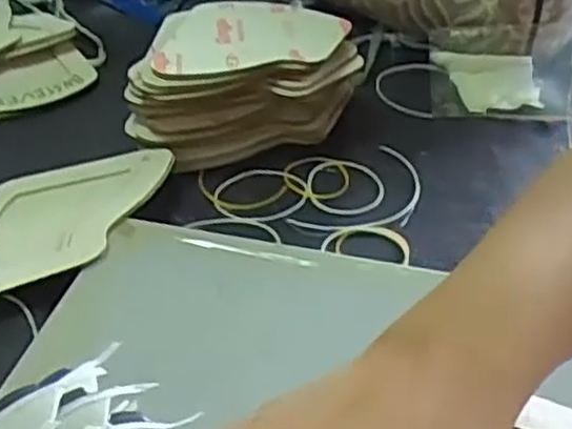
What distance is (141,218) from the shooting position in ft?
1.48

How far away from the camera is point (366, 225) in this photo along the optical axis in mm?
478

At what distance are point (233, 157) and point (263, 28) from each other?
96 millimetres

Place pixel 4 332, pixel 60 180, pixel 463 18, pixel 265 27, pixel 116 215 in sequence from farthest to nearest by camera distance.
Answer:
pixel 463 18 > pixel 265 27 > pixel 60 180 > pixel 116 215 > pixel 4 332

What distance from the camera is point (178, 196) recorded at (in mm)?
499

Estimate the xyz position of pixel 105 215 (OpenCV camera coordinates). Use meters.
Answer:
(-0.105, 0.000, 0.451)

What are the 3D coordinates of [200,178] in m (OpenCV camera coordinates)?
(-0.057, -0.024, 0.513)

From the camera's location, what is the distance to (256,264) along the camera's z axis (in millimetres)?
422

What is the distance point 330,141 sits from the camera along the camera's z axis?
1.794ft

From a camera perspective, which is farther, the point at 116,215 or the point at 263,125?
the point at 263,125

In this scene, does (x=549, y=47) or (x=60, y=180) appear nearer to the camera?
(x=60, y=180)

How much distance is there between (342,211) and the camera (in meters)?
0.49

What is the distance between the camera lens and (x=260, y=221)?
1.575 ft

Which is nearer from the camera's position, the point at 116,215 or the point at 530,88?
the point at 116,215

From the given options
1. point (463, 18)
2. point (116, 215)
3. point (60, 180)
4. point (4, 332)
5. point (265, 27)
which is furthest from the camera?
point (463, 18)

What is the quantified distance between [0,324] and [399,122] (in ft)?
1.04

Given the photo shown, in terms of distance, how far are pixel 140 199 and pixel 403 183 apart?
0.17m

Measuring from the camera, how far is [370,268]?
41.9 cm

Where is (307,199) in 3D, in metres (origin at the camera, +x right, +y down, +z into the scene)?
(0.014, -0.010, 0.496)

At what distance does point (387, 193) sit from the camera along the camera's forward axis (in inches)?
19.80

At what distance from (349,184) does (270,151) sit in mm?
62

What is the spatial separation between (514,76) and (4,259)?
0.40 m
